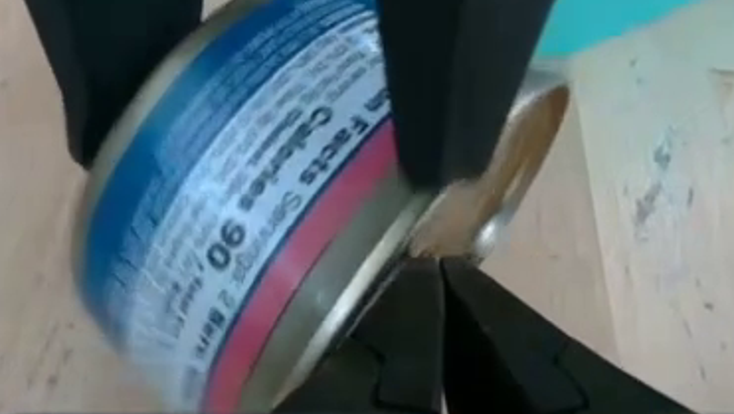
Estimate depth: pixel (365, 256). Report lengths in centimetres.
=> 7.8 centimetres
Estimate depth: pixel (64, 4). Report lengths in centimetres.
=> 8.7 centimetres
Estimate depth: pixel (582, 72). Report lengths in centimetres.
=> 20.0 centimetres
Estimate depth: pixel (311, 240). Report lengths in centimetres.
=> 7.9 centimetres
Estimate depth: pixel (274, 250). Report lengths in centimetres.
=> 8.0 centimetres
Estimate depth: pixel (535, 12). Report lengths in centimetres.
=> 6.6 centimetres
